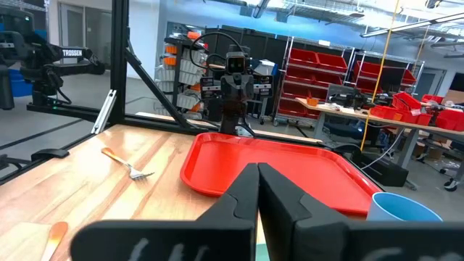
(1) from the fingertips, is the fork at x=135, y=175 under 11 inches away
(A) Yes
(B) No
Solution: B
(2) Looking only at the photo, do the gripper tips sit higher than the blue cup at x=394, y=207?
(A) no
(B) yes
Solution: B
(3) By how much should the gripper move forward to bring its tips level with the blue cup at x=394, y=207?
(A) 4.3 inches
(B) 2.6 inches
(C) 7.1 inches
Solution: C
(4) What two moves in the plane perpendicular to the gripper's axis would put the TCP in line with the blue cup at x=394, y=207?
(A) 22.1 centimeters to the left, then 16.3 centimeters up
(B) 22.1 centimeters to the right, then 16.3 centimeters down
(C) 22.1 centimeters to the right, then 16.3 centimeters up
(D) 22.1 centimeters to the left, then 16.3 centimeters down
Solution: B
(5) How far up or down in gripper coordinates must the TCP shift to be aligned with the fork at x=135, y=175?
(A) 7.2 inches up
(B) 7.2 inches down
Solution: B
